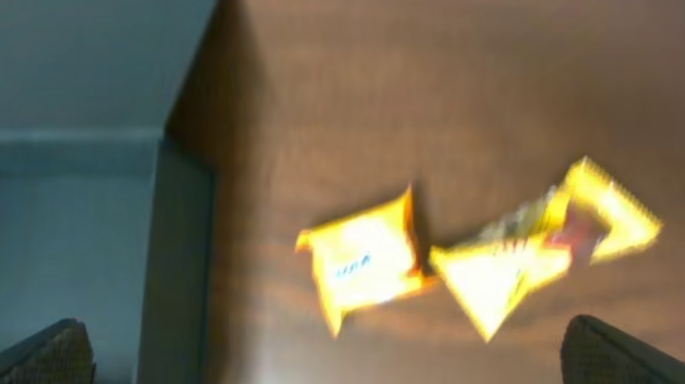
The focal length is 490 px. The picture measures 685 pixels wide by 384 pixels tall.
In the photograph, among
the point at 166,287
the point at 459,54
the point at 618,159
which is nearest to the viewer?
the point at 166,287

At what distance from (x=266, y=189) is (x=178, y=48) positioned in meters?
0.105

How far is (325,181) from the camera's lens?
0.320 metres

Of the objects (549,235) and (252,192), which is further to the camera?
(252,192)

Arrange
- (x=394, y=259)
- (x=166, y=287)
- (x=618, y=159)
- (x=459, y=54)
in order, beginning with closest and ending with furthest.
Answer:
1. (x=166, y=287)
2. (x=394, y=259)
3. (x=618, y=159)
4. (x=459, y=54)

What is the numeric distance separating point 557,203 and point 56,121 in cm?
28.3

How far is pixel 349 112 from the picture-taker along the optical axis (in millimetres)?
327

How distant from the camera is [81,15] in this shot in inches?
12.85

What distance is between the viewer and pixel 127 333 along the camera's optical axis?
314 millimetres

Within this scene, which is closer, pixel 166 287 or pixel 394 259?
pixel 166 287

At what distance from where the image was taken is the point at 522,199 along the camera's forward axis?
0.998 feet

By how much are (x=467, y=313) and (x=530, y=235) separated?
0.196ft

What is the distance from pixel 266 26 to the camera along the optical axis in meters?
0.346

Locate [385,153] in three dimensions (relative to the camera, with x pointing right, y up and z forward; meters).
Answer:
(0.028, 0.026, 0.319)

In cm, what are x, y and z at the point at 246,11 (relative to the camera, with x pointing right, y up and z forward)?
(-7.1, 13.3, 35.0)

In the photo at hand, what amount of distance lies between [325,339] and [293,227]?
0.073 metres

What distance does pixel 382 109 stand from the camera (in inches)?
12.78

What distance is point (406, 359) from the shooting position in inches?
11.59

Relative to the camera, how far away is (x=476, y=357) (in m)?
0.290

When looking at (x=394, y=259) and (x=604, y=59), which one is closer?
(x=394, y=259)

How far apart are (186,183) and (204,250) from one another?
0.174 feet

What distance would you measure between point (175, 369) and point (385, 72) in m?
0.226

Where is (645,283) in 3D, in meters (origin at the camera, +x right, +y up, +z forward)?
(0.174, -0.053, 0.288)
